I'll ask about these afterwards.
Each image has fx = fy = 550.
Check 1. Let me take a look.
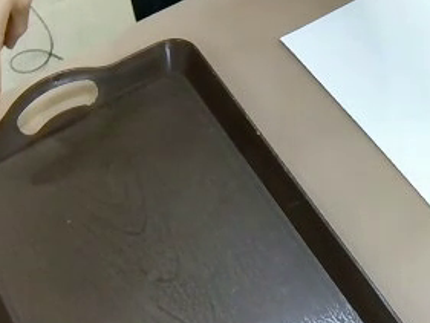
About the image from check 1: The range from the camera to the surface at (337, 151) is 20.2 in.
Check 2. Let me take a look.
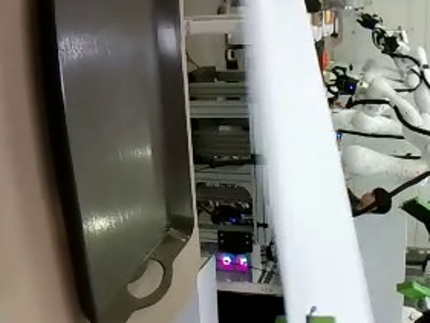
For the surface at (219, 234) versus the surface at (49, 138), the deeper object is the surface at (219, 234).
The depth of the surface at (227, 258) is 113.5 in.
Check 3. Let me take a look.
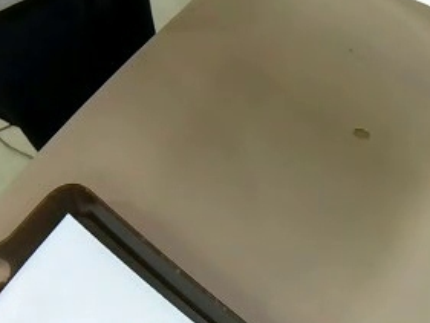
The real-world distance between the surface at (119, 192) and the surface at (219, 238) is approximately 4.2 in.
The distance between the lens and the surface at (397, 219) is 19.2 in.
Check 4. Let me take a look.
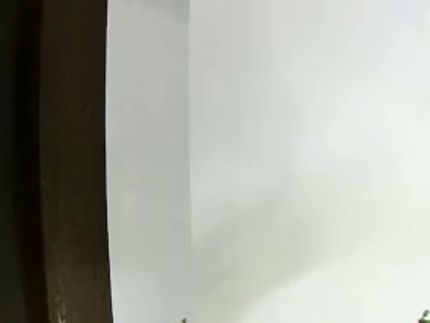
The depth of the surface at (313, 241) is 8.5 in.
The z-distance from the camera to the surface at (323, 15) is 7.4 in.
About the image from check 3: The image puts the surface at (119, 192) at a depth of 20.5 in.
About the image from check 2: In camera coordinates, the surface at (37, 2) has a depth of 18.9 in.
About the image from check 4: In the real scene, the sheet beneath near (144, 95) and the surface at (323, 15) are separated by 2.7 in, point to point.
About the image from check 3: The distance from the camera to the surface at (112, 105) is 22.1 in.
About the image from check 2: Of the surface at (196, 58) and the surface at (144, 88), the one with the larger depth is the surface at (196, 58).
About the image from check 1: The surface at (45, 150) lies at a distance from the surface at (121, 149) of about 3.0 in.
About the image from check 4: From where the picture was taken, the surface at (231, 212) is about 8.2 in away.
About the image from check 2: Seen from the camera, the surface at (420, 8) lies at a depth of 195.1 in.
